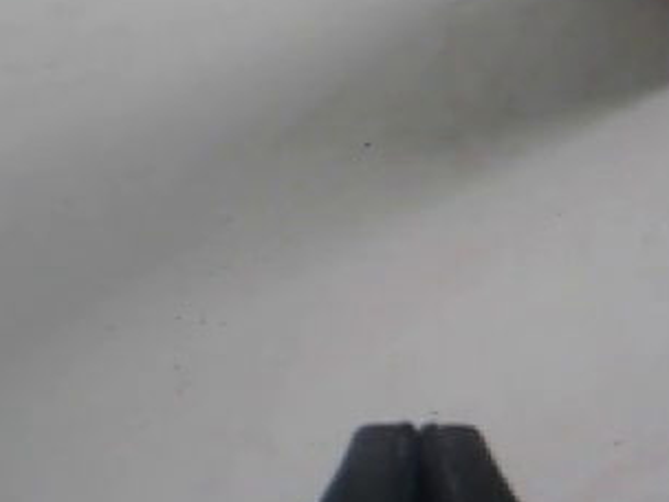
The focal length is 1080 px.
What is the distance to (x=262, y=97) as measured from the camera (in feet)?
1.221

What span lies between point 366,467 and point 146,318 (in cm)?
25.2

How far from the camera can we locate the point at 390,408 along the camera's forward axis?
0.326 metres

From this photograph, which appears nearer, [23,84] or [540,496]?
[540,496]

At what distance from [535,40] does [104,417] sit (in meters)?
0.186

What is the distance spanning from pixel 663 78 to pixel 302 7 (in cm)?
12.8

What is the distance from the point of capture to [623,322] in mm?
324

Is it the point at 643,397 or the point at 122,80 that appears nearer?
the point at 643,397

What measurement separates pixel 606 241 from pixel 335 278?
0.086m

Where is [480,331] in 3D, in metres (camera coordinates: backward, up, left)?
(-0.330, -0.025, -0.045)

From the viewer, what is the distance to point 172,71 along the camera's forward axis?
382 mm

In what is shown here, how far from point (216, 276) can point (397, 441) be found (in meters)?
0.243

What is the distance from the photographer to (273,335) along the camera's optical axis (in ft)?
1.115

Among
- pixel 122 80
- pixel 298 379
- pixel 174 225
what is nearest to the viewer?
pixel 298 379

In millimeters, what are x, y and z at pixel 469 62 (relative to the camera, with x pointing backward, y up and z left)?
(-365, 64, -46)

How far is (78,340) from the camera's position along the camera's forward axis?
349 mm

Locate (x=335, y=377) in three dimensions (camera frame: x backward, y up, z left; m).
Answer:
(-0.332, -0.038, 0.000)

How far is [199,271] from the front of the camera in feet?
1.155

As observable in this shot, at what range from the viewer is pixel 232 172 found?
1.192 feet

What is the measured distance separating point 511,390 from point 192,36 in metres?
0.169

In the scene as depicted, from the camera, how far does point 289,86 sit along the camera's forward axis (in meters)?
0.372

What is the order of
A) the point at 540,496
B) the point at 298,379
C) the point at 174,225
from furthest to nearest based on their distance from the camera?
the point at 174,225
the point at 298,379
the point at 540,496

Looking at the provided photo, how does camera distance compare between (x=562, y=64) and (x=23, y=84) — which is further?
(x=23, y=84)
